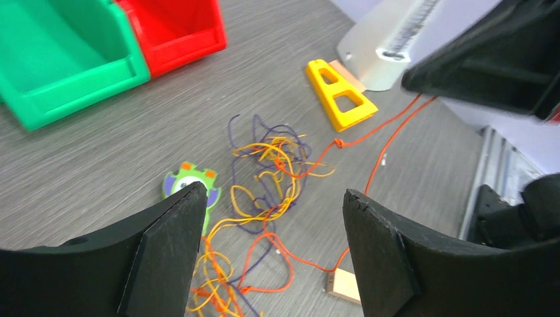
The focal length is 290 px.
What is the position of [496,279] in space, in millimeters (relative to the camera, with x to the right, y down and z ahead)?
(38, 21, 49)

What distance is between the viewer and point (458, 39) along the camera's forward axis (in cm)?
18.1

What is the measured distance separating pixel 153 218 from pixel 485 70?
0.676 feet

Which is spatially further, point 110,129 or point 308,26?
point 308,26

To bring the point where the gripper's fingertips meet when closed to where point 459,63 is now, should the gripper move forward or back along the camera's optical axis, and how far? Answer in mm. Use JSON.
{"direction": "forward", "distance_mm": 28}

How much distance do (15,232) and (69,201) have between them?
0.132 feet

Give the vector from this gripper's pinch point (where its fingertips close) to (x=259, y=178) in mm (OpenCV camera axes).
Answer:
(-20, 4, 184)

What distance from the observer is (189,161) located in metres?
0.309

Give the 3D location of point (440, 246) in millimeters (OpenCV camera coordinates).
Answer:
(41, 22, 72)

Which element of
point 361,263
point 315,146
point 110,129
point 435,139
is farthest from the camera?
point 435,139

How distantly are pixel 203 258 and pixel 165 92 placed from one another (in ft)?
0.653

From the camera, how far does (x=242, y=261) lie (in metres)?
0.280

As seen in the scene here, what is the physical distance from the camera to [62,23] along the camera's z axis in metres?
0.327

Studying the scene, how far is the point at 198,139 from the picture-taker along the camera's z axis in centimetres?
32.8

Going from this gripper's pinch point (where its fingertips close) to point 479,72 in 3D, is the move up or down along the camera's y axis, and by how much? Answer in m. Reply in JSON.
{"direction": "up", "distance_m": 0.074}

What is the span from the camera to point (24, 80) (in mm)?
279

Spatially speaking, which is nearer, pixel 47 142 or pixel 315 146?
pixel 47 142

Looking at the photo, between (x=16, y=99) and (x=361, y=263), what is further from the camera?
(x=16, y=99)

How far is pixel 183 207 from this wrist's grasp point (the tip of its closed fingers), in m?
0.050

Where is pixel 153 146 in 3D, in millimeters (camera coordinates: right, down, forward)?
(-134, -14, 302)

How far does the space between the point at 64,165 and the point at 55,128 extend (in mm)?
41

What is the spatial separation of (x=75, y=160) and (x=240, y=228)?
0.552 ft

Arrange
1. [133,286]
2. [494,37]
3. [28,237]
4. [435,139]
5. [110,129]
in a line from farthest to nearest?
[435,139], [110,129], [28,237], [494,37], [133,286]

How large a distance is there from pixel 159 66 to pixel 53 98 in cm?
10.5

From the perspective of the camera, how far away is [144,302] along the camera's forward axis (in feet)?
0.270

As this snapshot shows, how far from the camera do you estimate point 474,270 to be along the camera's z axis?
0.167ft

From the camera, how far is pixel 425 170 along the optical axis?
0.470m
